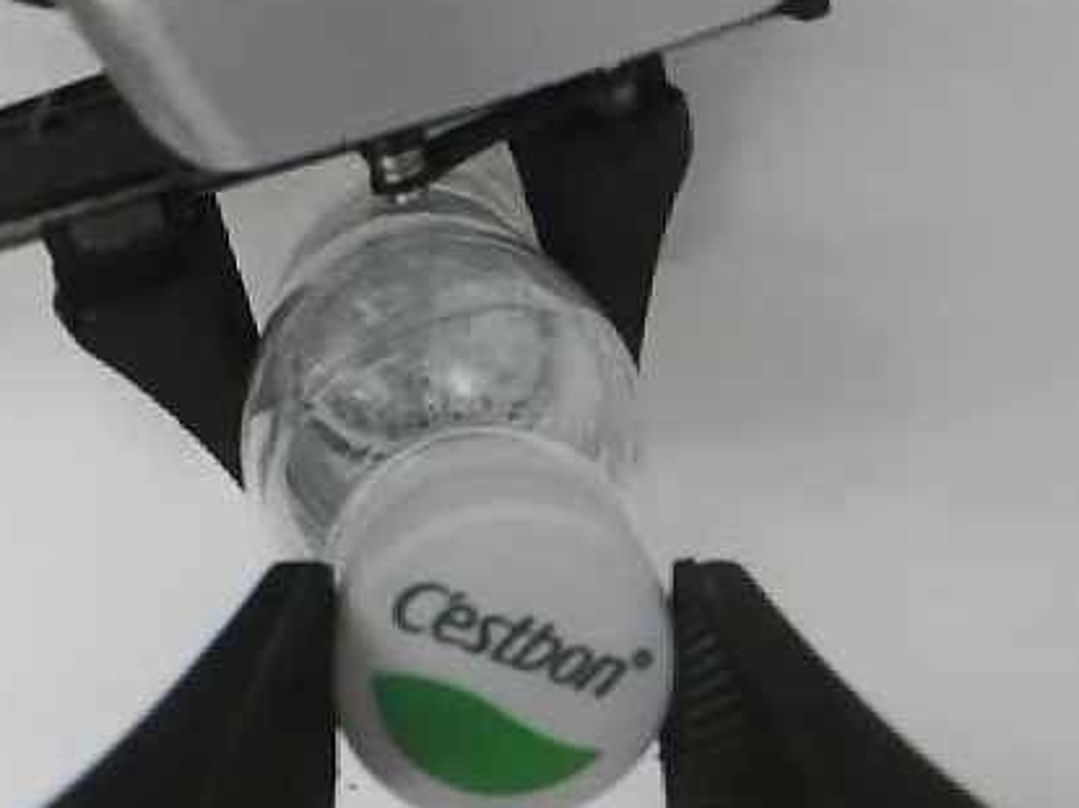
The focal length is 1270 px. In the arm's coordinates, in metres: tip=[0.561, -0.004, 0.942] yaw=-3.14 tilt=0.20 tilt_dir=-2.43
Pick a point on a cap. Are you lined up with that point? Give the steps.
Cap: at (503, 663)
Spot straight below the gripper: (506, 661)
Gap right in the picture: about -0.002 m
Gap up in the picture: about 0.005 m
Picture right, in the arm's axes = (cos(yaw), sin(yaw)) = (cos(-3.14), sin(-3.14)) = (-1.000, -0.002)
Picture up, in the arm's axes = (-sin(yaw), cos(yaw)) = (0.002, -1.000)
Move = gap right * picture right + gap up * picture up = -0.002 * (-1.000, -0.002) + 0.005 * (0.002, -1.000) = (0.002, -0.005) m
Target = tip + move = (0.561, -0.004) + (0.002, -0.005) = (0.563, -0.009) m
Distance to move = sqrt(0.002^2 + (-0.005)^2) = 0.005 m
Lined up (within 0.02 m)? 0.005 < 0.02, so yes
